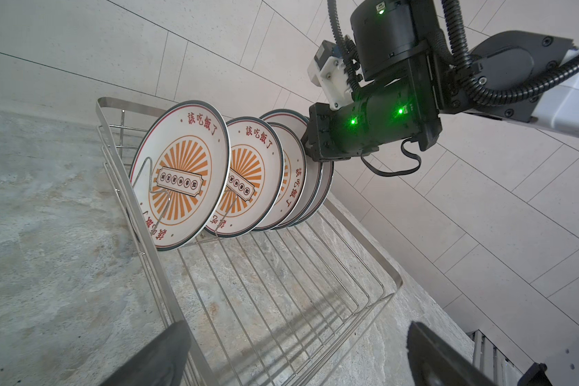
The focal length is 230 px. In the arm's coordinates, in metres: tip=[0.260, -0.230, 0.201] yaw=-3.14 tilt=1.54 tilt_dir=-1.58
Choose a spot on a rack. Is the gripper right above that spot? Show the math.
Rack: pixel (275, 295)
Where the gripper would land: below the image
Gap right in the image ≈ 0.066 m
Gap up in the image ≈ 0.192 m
Image right, in the arm's axes = (cos(yaw), sin(yaw)) = (cos(-3.14), sin(-3.14)) = (-1.000, -0.002)
Image up, in the arm's axes = (-sin(yaw), cos(yaw)) = (0.002, -1.000)
Move = gap right × image right + gap up × image up = 0.066 × (-1.000, -0.002) + 0.192 × (0.002, -1.000) = (-0.066, -0.192) m
Goal = tip + move = (0.260, -0.230) + (-0.066, -0.192) = (0.194, -0.422) m
Distance to move = √((-0.066)² + (-0.192)²) = 0.203 m
Lined up (within 0.02 m)? 0.203 ≥ 0.02, so no
